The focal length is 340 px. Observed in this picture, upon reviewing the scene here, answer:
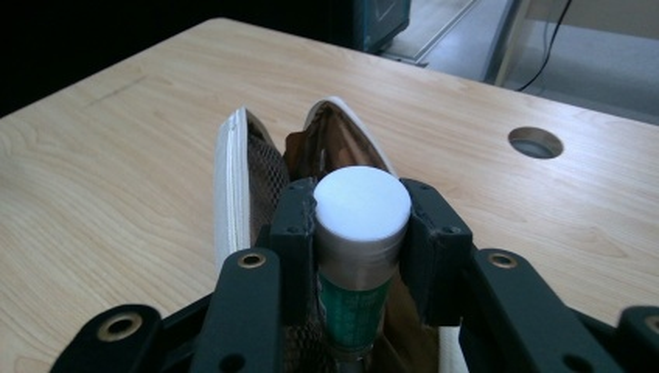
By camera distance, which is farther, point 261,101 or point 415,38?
point 415,38

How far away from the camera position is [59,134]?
38.4 cm

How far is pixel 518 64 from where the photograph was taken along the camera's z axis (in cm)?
162.6

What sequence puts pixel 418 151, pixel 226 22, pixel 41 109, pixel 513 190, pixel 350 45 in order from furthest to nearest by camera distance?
pixel 350 45, pixel 226 22, pixel 41 109, pixel 418 151, pixel 513 190

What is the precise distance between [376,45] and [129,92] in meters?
1.463

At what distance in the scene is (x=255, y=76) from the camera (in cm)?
44.6

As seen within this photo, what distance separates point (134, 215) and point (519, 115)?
393 mm

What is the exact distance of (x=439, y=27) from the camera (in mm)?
2012

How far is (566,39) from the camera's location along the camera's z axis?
1.851m

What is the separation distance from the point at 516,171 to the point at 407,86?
0.169m

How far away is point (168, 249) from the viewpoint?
268 mm

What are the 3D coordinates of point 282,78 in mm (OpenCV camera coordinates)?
(-61, -141, 440)

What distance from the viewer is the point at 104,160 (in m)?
0.346

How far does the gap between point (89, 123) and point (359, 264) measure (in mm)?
432

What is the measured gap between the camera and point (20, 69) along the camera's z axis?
2.265 feet

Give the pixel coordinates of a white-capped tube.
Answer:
[359,233]

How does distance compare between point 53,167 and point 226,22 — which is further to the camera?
point 226,22

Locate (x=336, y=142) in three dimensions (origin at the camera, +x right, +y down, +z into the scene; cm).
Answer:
(0.5, -2.8, 21.8)
